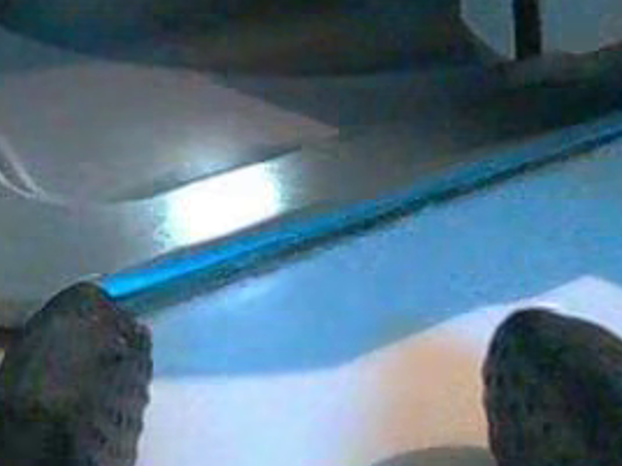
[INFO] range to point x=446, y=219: 15.1 cm.
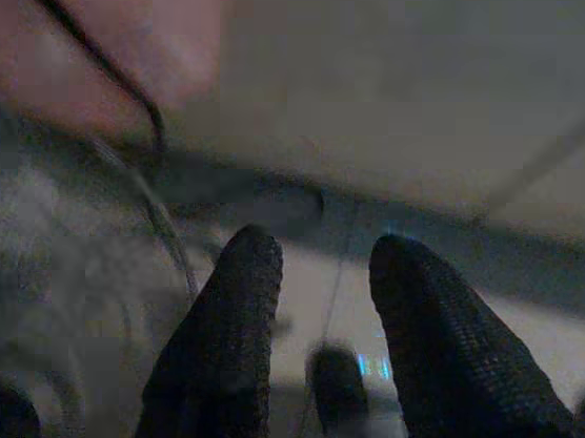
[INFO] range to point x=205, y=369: 6.0 cm.
